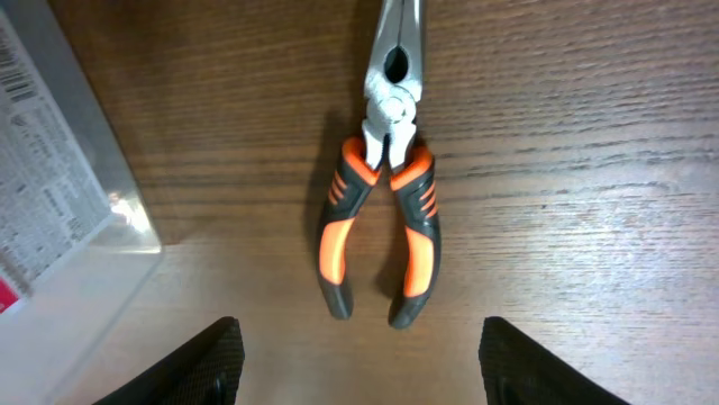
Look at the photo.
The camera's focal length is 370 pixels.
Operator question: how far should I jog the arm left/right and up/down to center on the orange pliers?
1 centimeter to the right, 6 centimeters up
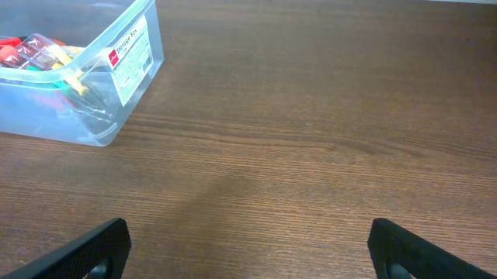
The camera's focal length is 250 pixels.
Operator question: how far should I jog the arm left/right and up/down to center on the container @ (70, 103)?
13 centimeters to the left, 2 centimeters up
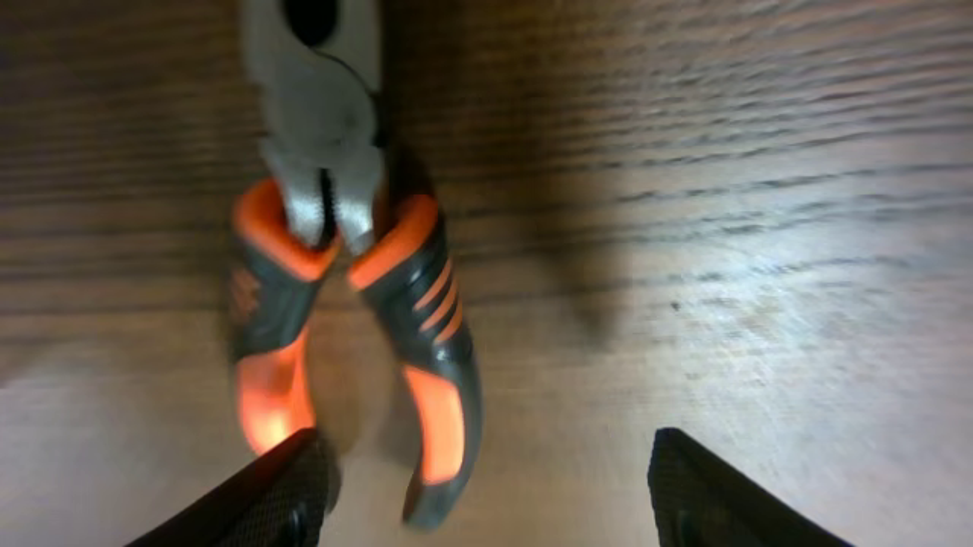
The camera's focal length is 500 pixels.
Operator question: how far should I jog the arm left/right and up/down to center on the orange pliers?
3 centimeters to the left, 5 centimeters up
